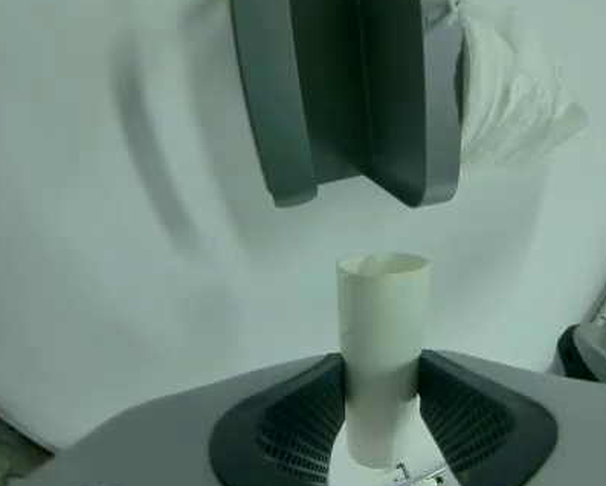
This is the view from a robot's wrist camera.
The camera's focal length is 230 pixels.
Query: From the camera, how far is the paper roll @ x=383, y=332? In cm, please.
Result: 8.9
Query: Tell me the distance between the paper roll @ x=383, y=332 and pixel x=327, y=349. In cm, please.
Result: 20.8
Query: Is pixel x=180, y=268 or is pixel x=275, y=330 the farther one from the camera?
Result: pixel x=275, y=330
